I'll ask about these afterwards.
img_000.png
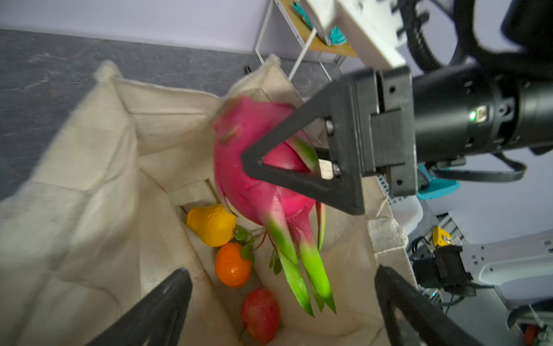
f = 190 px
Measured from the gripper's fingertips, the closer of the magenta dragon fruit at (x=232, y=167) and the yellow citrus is the magenta dragon fruit.
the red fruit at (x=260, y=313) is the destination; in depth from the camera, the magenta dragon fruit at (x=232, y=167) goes farther
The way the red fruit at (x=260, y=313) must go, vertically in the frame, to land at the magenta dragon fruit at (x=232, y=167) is up.
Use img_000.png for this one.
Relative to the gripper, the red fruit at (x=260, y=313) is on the left.
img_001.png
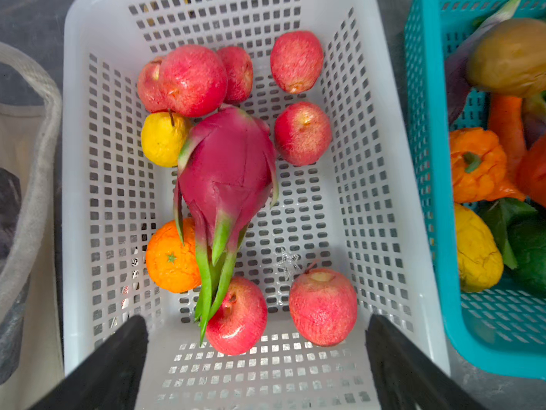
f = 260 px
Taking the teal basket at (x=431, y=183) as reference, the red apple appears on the left side in the photo.
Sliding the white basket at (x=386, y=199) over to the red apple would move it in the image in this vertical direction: down.
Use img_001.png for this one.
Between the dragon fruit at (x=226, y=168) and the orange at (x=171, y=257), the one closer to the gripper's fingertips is the dragon fruit.
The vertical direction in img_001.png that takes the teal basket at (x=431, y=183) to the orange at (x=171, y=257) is down.
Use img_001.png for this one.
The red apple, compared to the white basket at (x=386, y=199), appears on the left side in the image.
